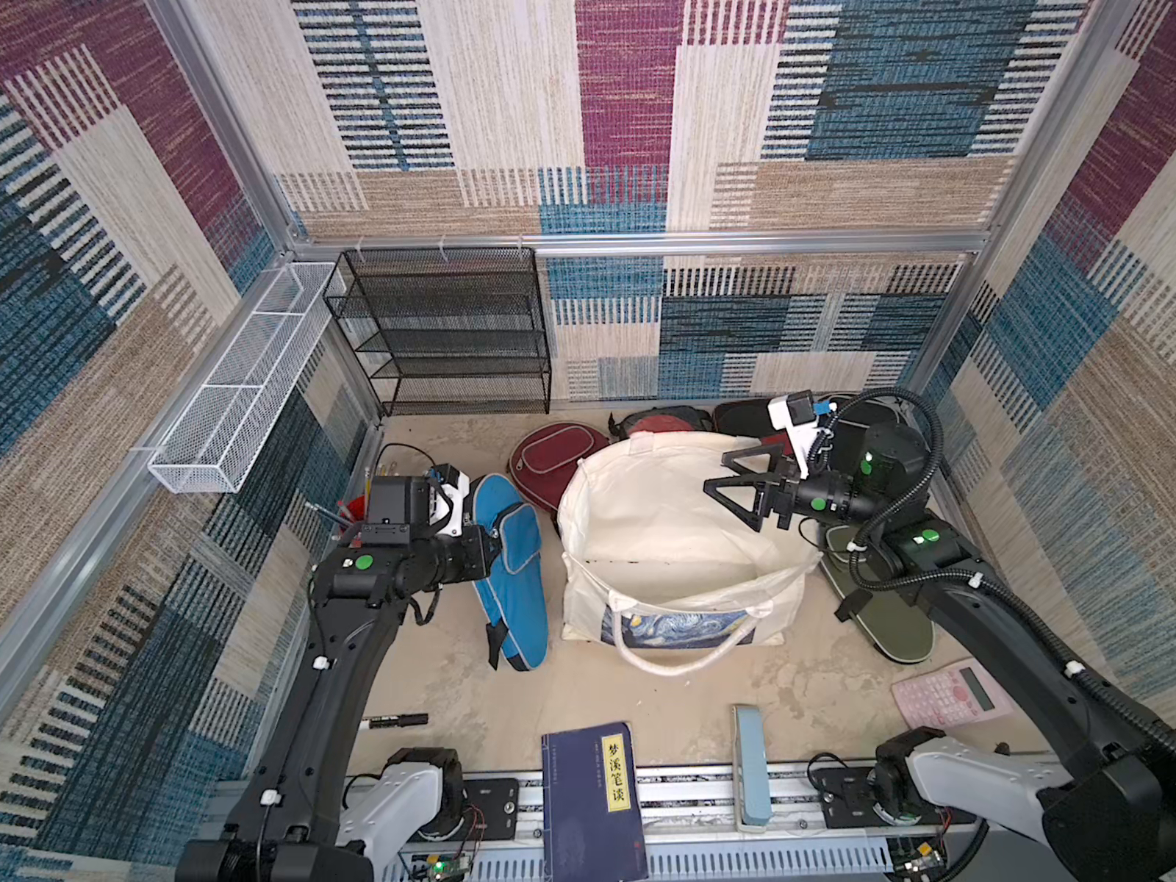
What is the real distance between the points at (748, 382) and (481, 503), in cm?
72.2
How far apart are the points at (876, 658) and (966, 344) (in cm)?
62.3
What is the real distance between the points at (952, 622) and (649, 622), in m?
0.359
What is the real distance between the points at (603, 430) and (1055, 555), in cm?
79.4
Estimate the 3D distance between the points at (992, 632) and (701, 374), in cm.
82.9
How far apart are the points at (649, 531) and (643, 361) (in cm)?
39.7
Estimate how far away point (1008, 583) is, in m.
0.968
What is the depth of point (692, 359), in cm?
119.2
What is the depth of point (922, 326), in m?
1.128
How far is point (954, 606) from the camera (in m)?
0.509
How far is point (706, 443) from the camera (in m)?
0.820
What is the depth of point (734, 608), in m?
0.676
